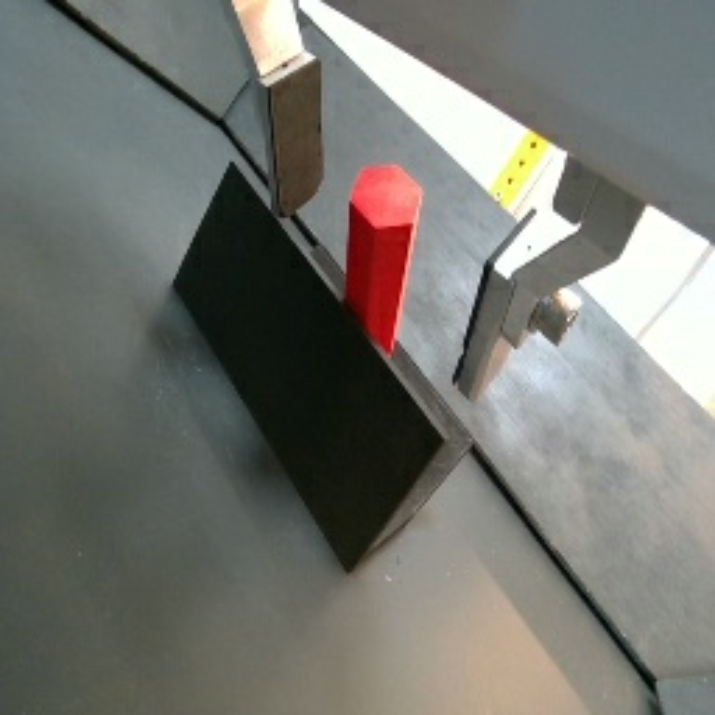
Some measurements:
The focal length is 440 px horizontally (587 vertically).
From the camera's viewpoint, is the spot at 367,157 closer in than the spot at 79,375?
no

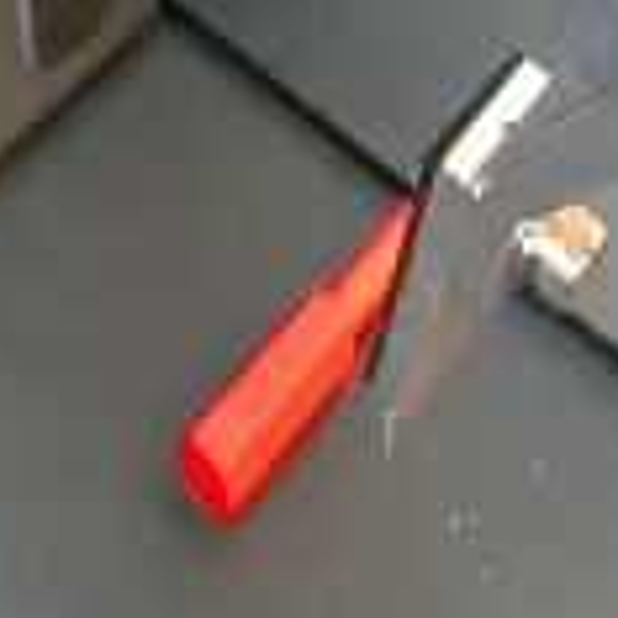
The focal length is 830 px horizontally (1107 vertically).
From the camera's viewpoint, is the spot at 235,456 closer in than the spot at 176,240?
yes

